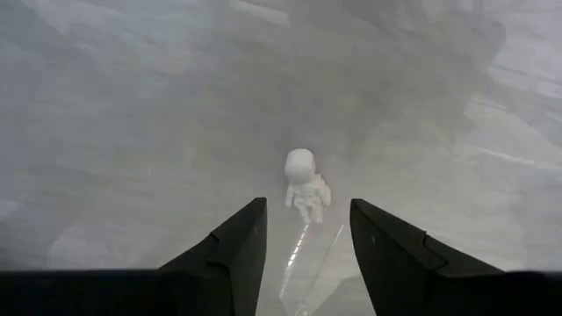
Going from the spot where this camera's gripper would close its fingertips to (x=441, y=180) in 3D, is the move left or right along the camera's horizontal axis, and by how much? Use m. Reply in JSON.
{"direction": "right", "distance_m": 0.058}

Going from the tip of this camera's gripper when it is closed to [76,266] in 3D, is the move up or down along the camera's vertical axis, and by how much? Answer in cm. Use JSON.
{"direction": "down", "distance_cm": 5.6}

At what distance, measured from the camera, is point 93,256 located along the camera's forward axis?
19.2 centimetres

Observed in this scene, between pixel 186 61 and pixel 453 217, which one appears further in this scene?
pixel 453 217

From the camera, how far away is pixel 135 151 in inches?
5.23

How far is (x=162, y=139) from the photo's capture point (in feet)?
0.416

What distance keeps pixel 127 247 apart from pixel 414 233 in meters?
0.173

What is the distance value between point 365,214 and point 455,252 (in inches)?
1.10

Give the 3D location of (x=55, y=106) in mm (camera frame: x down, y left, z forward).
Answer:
(-24, 100, 124)

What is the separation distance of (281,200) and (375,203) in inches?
1.75

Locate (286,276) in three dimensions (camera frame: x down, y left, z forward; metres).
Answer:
(0.072, -0.002, 0.176)

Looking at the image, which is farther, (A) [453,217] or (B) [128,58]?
(A) [453,217]

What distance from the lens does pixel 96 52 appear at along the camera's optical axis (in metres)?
0.107

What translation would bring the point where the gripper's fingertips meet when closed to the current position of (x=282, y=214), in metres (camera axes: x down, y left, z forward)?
(0.008, 0.011, 0.035)

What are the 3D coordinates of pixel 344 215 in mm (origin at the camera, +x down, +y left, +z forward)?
(27, -30, 140)

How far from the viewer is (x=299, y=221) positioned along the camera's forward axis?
0.480ft

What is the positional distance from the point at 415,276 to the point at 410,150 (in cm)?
6.4

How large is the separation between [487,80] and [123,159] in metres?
0.155

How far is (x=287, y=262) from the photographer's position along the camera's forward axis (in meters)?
0.168

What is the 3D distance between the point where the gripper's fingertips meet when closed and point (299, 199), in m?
0.026

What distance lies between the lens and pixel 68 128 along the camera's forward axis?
13.0cm

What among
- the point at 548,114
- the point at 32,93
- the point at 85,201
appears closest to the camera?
the point at 548,114

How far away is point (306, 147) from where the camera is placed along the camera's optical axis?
0.120m

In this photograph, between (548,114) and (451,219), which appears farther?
(451,219)

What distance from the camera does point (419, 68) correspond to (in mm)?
97

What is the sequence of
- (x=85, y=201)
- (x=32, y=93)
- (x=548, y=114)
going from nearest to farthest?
(x=548, y=114) → (x=32, y=93) → (x=85, y=201)

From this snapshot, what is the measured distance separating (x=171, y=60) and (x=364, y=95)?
0.239ft
